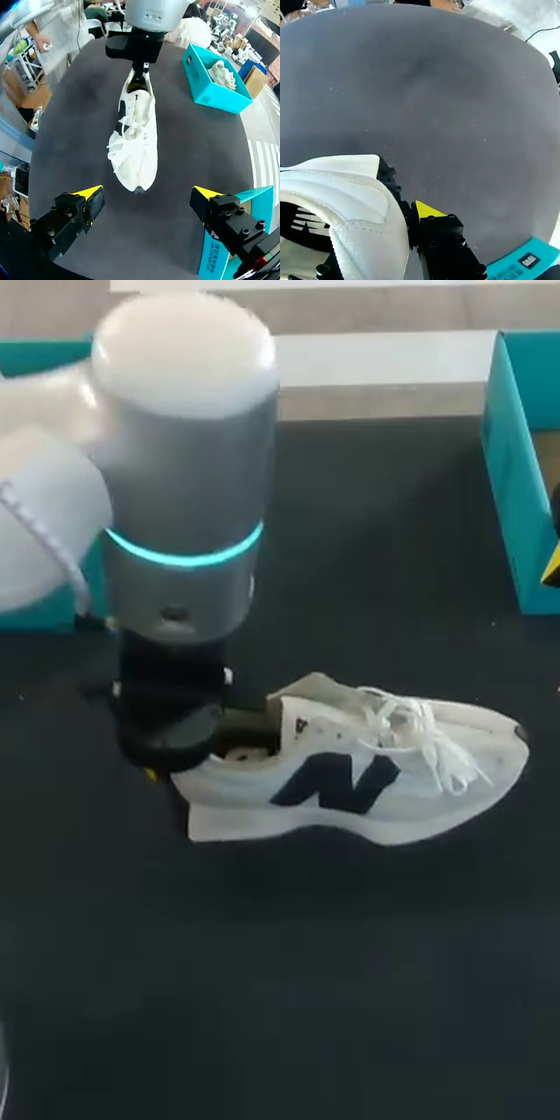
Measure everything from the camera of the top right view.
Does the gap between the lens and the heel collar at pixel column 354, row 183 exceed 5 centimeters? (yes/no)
Yes.
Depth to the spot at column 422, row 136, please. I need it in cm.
22.7 centimeters.
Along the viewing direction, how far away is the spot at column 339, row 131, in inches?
7.8 inches.
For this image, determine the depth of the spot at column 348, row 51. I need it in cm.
20.8 centimeters.
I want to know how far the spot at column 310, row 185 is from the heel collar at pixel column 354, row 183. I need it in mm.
27 millimeters.
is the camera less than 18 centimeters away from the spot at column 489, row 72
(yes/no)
No.
